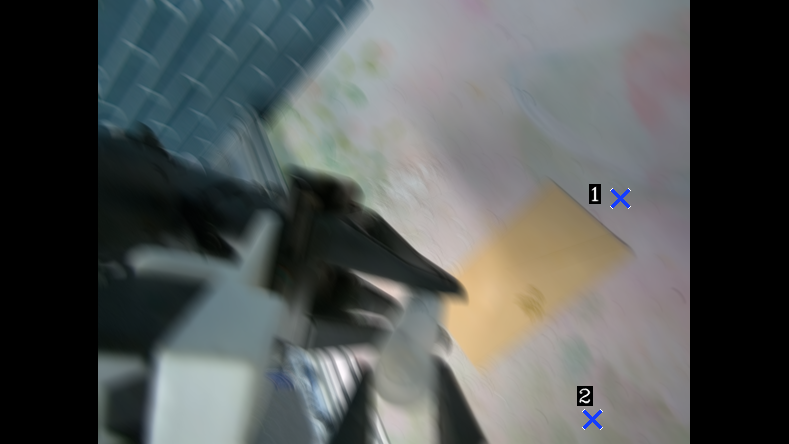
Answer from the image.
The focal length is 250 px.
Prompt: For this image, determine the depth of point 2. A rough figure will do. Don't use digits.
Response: two hundred sixty-three millimetres

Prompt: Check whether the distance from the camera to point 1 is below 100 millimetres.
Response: nope

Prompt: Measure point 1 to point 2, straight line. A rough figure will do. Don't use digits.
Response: two hundred thirty-three millimetres

